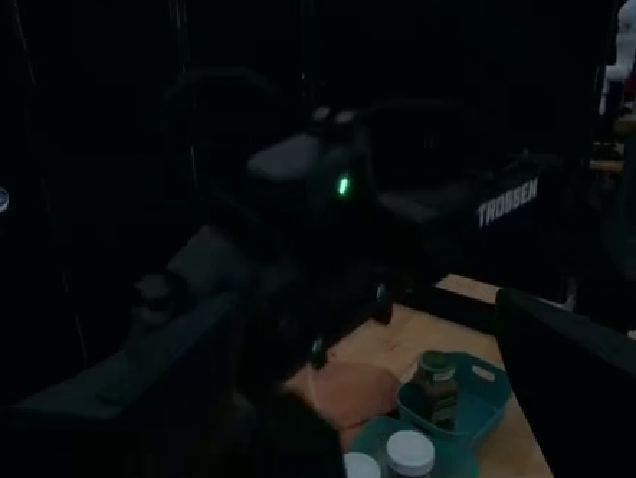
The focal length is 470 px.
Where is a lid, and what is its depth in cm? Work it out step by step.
Position in the image: (409, 447)
Edge pixels: (387, 453), (433, 453)
Size in pixels = 433 - 387 = 46 px
Actual size ~ 4.3 cm
Distance = focal length * actual size / size in pixels = 470 * 4.3 / 46 = 43.9 cm
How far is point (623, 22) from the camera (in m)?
2.215
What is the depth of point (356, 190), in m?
0.280
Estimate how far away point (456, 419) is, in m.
0.620
